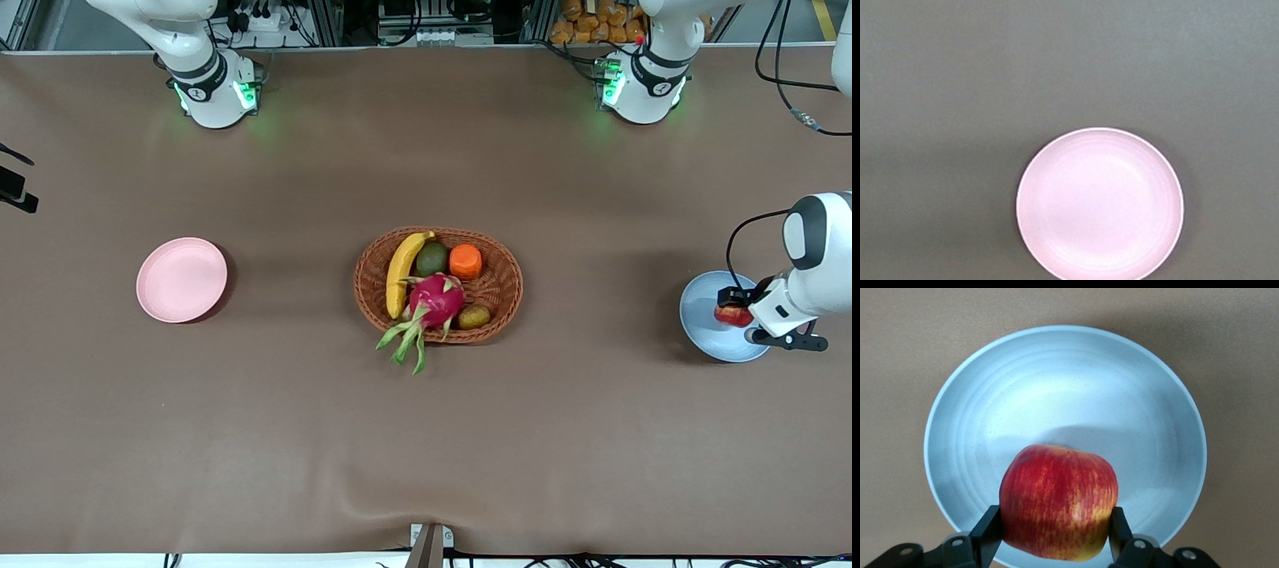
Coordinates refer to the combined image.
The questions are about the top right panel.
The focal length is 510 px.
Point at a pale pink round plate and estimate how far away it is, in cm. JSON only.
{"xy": [1098, 207], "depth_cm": 61.0}
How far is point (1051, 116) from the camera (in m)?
0.61
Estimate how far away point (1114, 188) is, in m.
0.60
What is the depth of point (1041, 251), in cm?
61.8
